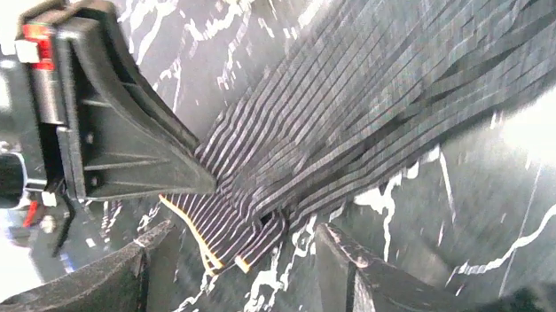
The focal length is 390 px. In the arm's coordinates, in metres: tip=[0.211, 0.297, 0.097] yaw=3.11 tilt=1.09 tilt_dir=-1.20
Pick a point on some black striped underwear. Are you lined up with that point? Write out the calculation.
Black striped underwear: at (442, 43)
Spot straight below the gripper: (335, 224)
Error right in the picture ≈ 0.060 m
Error up in the picture ≈ 0.085 m
Picture right, in the arm's axes = (cos(yaw), sin(yaw)) = (cos(3.11), sin(3.11)) = (-1.000, 0.032)
Picture up, in the arm's axes = (-sin(yaw), cos(yaw)) = (-0.032, -1.000)
Move = error right · picture right + error up · picture up = 0.060 · (-1.000, 0.032) + 0.085 · (-0.032, -1.000) = (-0.063, -0.083) m
New position = tip + move = (0.211, 0.297) + (-0.063, -0.083) = (0.148, 0.214) m
Distance to move = √((-0.063)² + (-0.083)²) = 0.104 m
Lined up (within 0.02 m)? 0.104 ≥ 0.02, so no
